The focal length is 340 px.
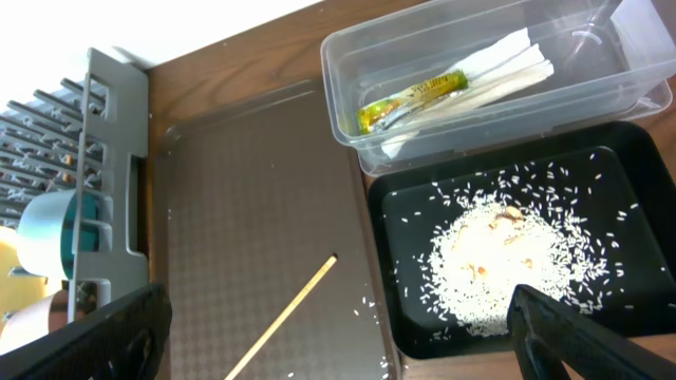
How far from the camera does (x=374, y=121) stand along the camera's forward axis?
0.402m

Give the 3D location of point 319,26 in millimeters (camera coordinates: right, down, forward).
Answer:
(-22, -237, 502)

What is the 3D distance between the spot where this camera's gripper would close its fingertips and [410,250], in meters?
0.301

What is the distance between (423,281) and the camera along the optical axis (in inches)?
14.52

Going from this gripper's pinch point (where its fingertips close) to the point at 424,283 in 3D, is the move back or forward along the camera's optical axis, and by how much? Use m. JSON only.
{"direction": "forward", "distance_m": 0.274}

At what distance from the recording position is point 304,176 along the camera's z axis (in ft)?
1.449

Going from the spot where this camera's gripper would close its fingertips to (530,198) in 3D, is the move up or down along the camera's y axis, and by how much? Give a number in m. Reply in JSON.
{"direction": "up", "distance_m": 0.023}

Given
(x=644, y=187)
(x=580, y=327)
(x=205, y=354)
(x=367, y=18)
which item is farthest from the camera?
(x=367, y=18)

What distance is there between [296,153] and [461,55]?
23.8 centimetres

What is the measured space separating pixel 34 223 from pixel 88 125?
13.6 cm

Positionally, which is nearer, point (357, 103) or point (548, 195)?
point (548, 195)

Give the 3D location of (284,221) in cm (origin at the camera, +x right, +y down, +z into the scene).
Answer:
(-6.3, 4.2, 43.3)

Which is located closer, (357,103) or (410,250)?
(410,250)

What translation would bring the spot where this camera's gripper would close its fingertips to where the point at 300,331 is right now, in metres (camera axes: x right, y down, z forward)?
(-0.039, 0.130, 0.296)

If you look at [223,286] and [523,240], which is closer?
[523,240]

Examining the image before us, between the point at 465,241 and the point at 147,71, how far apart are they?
1.865ft

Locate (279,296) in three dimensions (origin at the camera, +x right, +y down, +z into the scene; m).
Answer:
(-0.066, 0.129, 0.409)

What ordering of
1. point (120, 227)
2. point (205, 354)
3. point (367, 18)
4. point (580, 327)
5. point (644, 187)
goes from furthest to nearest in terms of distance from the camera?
point (367, 18)
point (120, 227)
point (205, 354)
point (644, 187)
point (580, 327)

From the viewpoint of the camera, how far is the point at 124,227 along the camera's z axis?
45.7 cm

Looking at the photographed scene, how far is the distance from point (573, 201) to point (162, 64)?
623 millimetres

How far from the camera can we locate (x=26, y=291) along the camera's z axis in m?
0.453

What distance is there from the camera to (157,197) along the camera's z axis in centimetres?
49.8

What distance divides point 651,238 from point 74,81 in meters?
0.742

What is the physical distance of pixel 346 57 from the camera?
397 millimetres

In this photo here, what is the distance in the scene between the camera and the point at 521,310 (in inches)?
3.52

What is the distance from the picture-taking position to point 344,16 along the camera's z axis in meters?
0.494

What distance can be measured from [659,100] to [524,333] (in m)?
0.397
